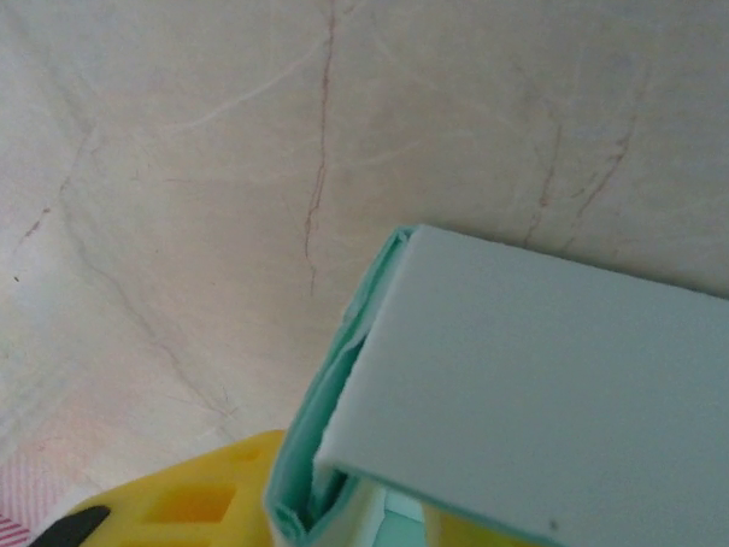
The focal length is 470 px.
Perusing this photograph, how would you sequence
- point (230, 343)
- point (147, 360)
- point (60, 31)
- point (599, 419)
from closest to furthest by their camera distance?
point (599, 419), point (60, 31), point (230, 343), point (147, 360)

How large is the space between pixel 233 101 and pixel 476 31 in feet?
0.115

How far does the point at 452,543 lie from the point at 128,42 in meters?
0.082

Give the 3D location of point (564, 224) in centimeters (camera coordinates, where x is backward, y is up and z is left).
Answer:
(-6.2, 0.6, -2.6)

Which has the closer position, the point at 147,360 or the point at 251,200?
the point at 251,200

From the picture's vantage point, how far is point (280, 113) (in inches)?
2.60

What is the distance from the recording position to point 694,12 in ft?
0.146

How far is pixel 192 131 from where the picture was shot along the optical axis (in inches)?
2.90

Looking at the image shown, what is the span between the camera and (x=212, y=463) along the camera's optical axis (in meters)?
0.075

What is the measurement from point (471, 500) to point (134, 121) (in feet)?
0.243

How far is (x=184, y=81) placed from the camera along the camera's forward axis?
0.224 feet

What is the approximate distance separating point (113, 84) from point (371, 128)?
43 millimetres

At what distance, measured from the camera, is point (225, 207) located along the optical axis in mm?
82

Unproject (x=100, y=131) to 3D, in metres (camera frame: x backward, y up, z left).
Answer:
(-0.080, 0.025, 0.046)

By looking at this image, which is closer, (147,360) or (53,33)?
(53,33)

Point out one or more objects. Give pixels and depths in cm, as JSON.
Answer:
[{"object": "box", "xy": [299, 490], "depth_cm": 4.8}]

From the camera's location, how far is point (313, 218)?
0.076 metres

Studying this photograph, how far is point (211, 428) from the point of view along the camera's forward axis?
145mm
